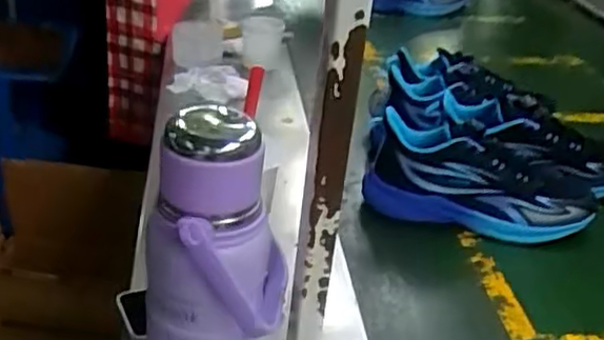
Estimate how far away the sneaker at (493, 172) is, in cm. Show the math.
Edge pixels: (367, 148), (594, 219)
Physical span parallel to the image plane ≈ 29.4 cm
Span in the image = √((594 - 367)² + (219 - 148)²) = 238 px
Focal length ≈ 710 px
Depth = focal length × physical span / span in the image = 710 × 29.4 / 238 = 87.7 cm
